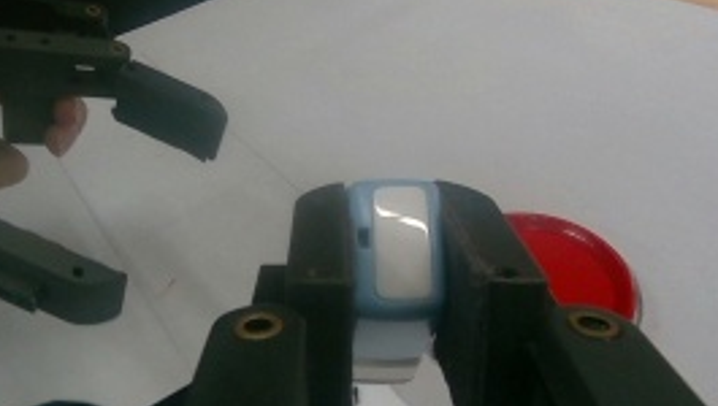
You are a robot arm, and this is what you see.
Query: please estimate depth for pixel x=52, y=377
Give it in metres. Roughly is fine. Just the number.
Result: 0.24
Query: Which is farther away in this picture, pixel x=556, y=112 or pixel x=613, y=255?
Result: pixel x=556, y=112
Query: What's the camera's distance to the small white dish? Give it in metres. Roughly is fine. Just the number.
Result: no small white dish in this image
Query: Does this frame include the dish?
Result: yep
